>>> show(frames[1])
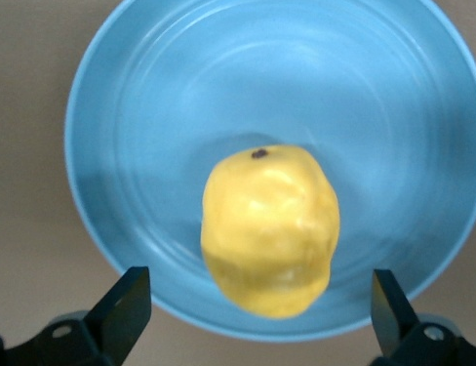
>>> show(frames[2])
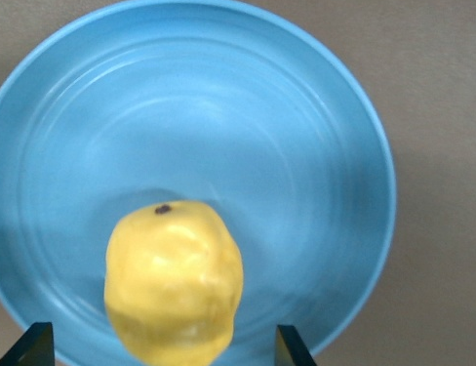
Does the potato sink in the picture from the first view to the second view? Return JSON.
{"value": "yes"}
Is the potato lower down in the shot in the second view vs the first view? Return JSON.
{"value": "yes"}
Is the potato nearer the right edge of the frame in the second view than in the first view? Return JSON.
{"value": "no"}
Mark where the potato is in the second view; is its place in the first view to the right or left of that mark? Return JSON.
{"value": "right"}
